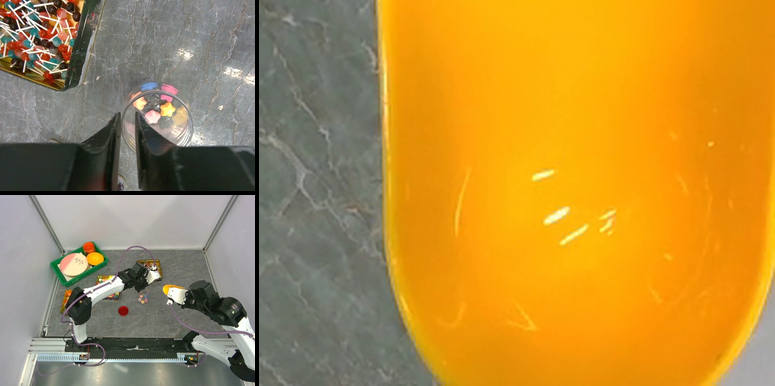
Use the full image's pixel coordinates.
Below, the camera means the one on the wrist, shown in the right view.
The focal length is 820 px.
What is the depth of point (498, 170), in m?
0.11
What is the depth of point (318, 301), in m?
0.43
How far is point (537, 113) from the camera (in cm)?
10.6
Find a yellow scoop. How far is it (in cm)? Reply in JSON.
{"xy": [594, 117], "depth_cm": 10.6}
